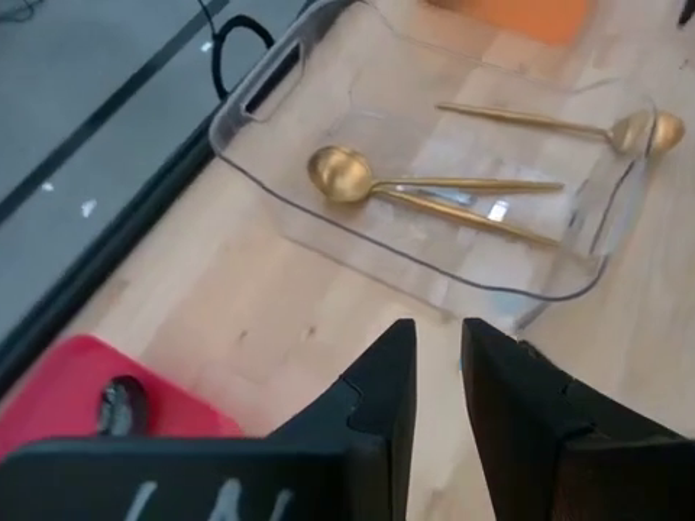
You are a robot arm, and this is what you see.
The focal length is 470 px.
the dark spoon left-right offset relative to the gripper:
188 mm to the left
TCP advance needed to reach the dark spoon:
156 mm
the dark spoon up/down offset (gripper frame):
135 mm down
